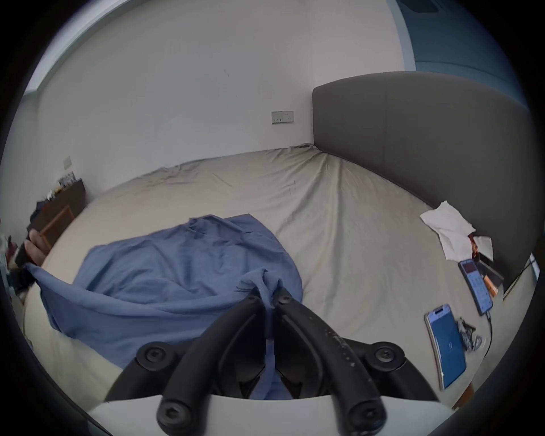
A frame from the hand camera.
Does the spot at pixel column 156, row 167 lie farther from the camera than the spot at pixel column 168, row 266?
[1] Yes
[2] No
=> [1] Yes
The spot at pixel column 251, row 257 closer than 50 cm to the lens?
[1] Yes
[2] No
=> [1] Yes
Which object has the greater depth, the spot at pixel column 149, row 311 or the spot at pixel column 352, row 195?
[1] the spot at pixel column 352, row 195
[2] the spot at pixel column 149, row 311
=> [1] the spot at pixel column 352, row 195
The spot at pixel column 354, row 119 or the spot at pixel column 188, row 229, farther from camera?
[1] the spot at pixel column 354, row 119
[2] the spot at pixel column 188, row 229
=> [1] the spot at pixel column 354, row 119
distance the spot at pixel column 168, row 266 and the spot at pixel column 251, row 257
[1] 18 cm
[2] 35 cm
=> [1] 18 cm
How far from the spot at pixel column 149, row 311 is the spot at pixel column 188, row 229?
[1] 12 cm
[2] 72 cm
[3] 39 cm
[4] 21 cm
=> [4] 21 cm
